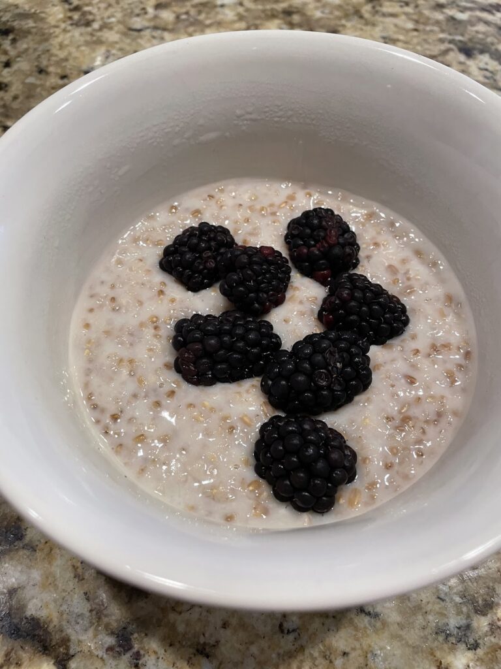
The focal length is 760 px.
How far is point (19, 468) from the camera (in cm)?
14.9
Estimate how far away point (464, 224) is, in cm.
20.5
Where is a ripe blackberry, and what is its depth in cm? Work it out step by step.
Position in the image: (317, 373)
Edge pixels: (263, 392), (368, 356)
Span in pixels = sqrt((368 - 263)^2 + (392 - 356)^2) = 111 px
True span ≈ 2.7 cm
Depth = focal length * true span / span in pixels = 760 * 2.7 / 111 = 18.5 cm
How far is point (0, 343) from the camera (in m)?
0.164
